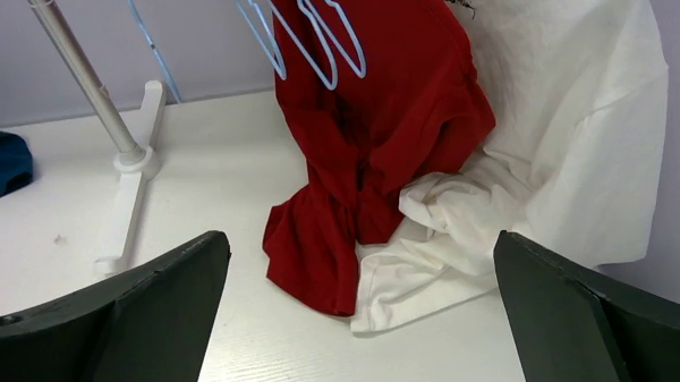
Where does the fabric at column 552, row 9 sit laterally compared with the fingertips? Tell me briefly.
Roughly 142 mm right for the fabric at column 552, row 9.
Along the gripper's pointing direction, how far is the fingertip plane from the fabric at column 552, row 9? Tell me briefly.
Close to 230 mm.
